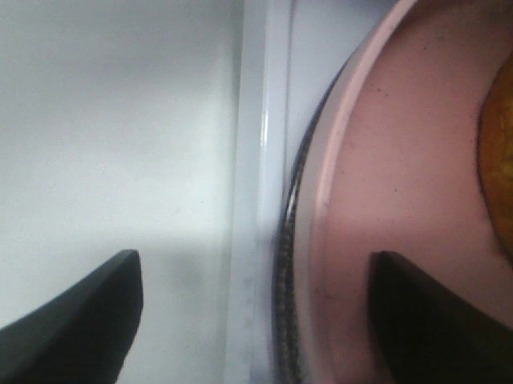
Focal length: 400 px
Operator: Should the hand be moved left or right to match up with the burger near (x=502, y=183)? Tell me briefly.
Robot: For the burger near (x=502, y=183), it's right.
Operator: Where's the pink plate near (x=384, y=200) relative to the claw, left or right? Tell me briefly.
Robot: I'm going with right.
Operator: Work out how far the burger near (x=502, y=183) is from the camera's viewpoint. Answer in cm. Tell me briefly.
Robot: 12.6 cm or so.
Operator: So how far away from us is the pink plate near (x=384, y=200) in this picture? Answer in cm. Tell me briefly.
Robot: Estimated at 12.1 cm.
